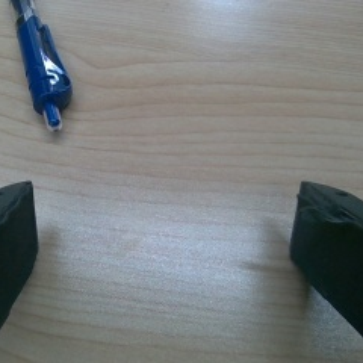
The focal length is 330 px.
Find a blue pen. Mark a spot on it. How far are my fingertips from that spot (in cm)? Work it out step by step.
Where the fingertips would meet: pixel (161, 200), depth ≈ 11.2 cm
Blue pen: pixel (44, 62), depth ≈ 13.1 cm
Forward = object depth - fingertip depth = 13.1 - 11.2 = 1.9 cm
Right of the fingertips ≈ -4.5 cm
Down from the fingertips ≈ -5.4 cm
Total distance = √(forward² + right² + down²) = √(1.9² + (-4.5)² + (-5.4)²) = 7.3 cm
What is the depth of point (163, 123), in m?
0.127
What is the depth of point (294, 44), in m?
0.148
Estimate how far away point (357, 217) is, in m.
0.069
